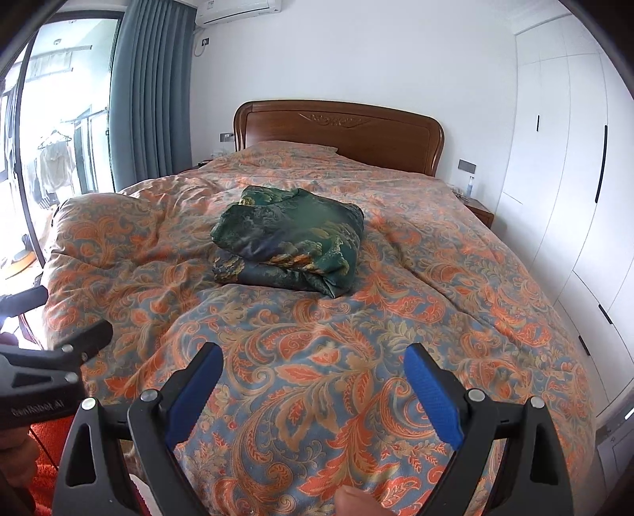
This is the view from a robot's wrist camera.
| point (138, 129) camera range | 1.35 m |
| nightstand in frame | yes |
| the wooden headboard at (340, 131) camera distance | 1.67 m |
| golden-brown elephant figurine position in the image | golden-brown elephant figurine not found |
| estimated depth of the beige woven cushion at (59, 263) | no beige woven cushion visible |
